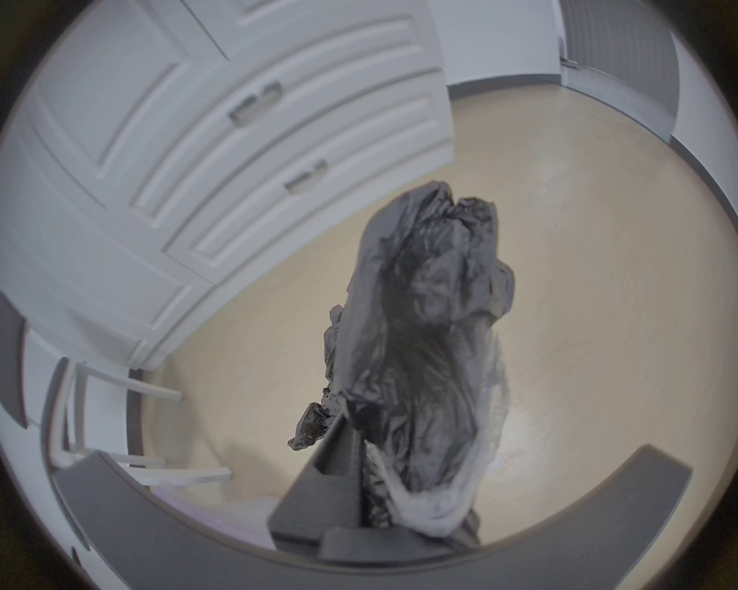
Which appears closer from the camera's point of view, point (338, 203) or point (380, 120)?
point (380, 120)

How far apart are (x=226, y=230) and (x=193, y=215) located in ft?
0.290

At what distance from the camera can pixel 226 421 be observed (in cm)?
38.4

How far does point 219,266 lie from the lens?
1.542 ft

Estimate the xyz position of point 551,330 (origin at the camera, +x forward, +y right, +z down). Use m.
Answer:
(0.245, 0.290, 0.055)

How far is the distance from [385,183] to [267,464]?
72.2 centimetres

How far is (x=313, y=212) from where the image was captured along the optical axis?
0.486 metres

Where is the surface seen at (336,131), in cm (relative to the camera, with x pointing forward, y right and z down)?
(34.1, -6.8, -34.0)

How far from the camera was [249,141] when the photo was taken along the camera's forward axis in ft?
0.935

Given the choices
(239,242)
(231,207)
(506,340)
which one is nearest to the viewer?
(506,340)

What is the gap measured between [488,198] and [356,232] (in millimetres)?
335

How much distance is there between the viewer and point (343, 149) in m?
0.379

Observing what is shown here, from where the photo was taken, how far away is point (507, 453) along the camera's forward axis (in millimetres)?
198

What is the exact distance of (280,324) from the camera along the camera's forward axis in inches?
17.87

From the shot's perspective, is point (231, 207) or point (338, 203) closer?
point (231, 207)

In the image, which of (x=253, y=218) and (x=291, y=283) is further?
(x=291, y=283)

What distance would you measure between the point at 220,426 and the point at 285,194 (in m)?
0.609

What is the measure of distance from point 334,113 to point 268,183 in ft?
0.667

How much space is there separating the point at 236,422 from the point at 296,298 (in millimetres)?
344

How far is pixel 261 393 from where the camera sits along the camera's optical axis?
1.269ft

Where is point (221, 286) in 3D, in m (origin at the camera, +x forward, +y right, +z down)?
(0.534, -0.458, -0.027)

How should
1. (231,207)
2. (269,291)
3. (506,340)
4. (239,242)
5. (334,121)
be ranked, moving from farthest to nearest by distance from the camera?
(269,291), (239,242), (231,207), (334,121), (506,340)

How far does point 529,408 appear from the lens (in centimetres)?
21.4
